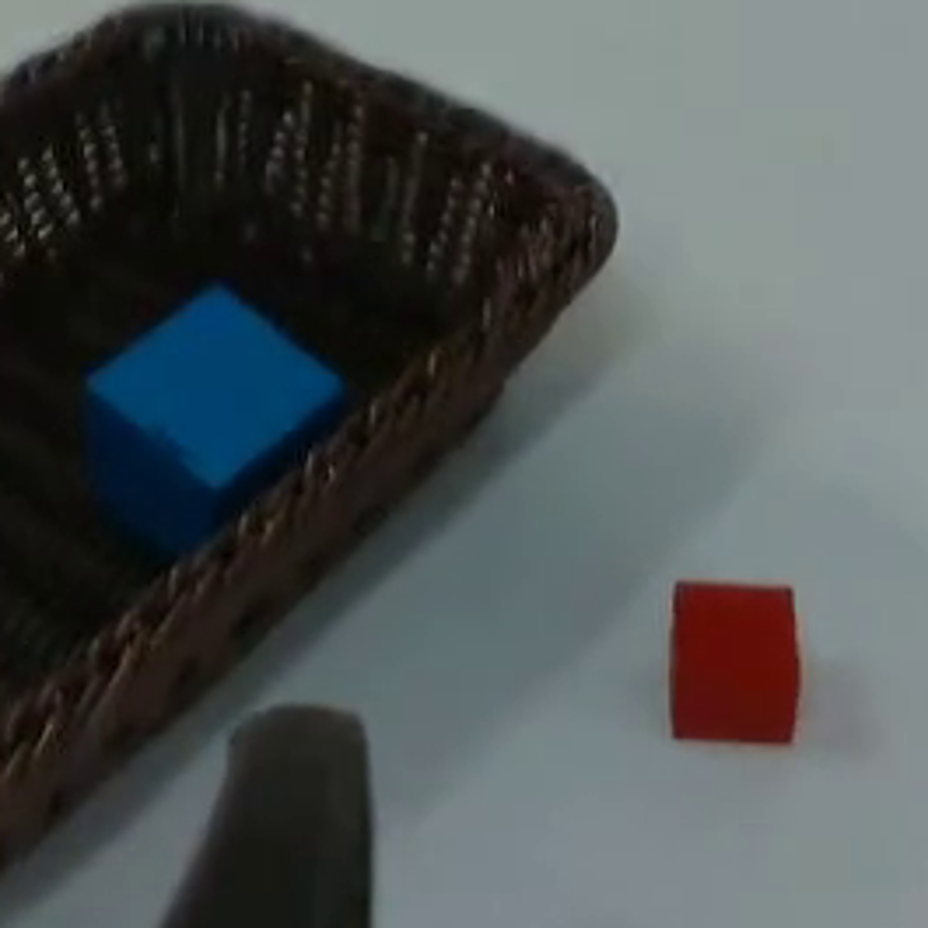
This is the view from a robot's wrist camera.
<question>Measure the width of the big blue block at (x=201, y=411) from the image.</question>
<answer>7.0 centimetres</answer>
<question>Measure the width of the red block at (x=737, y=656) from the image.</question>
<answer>3.0 centimetres</answer>
